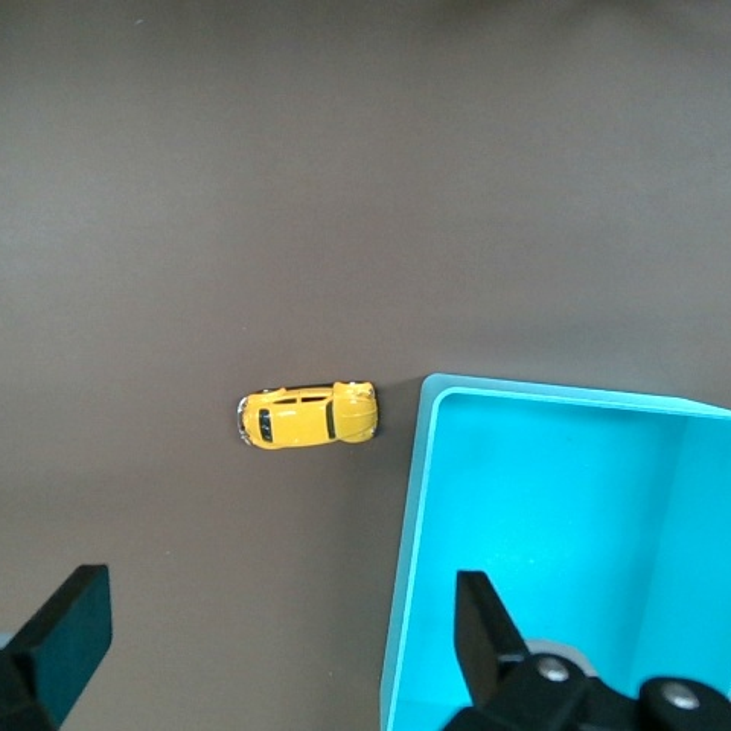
**Question:** State whether the glossy turquoise plastic bin located at <619, 513> appears left or right of the gripper. Format: JSON
**Answer:** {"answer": "right"}

**Question:** Tell me how much farther the gripper must advance to line up with the yellow beetle car located at <308, 414>. Use mm. Format: JSON
**Answer:** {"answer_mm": 285}

**Question:** How far away from the viewer does the glossy turquoise plastic bin located at <619, 513> sit in mm? Format: JSON
**Answer:** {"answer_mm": 492}

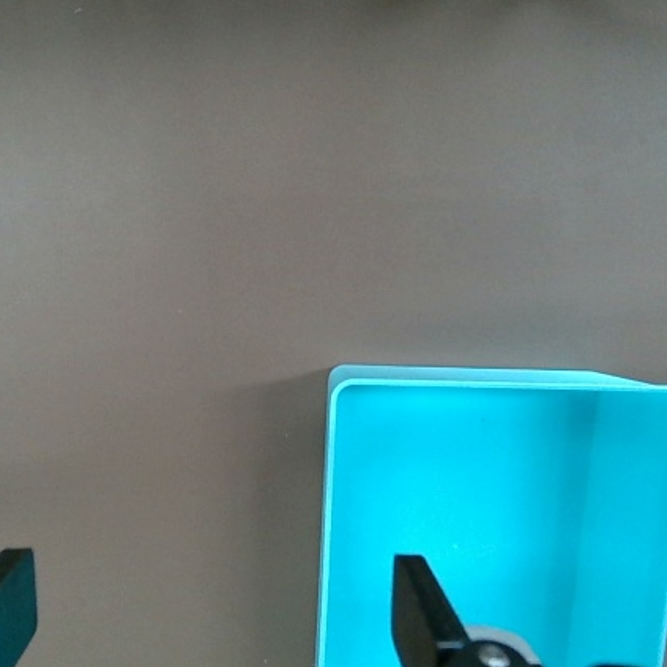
**Question:** State whether the glossy turquoise plastic bin located at <536, 484> appears left or right of the gripper. Format: JSON
**Answer:** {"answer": "right"}

**Question:** Tell me how much farther the gripper must advance to line up with the glossy turquoise plastic bin located at <536, 484>. Use mm. Format: JSON
**Answer:** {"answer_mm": 331}

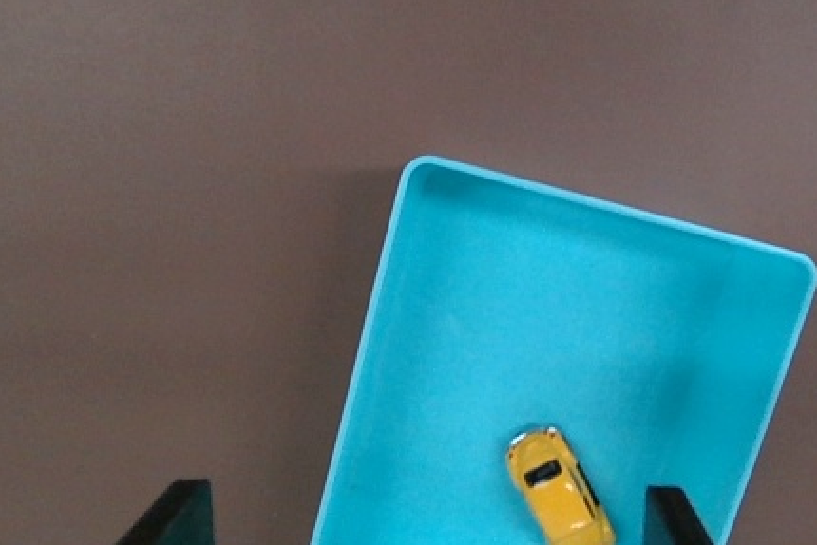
**Question:** State whether the yellow beetle car located at <544, 468> appears left or right of the gripper. Format: JSON
**Answer:** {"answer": "right"}

**Question:** Tell me how much farther the gripper must advance to line up with the yellow beetle car located at <544, 468>. Use mm. Format: JSON
**Answer:** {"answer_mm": 325}

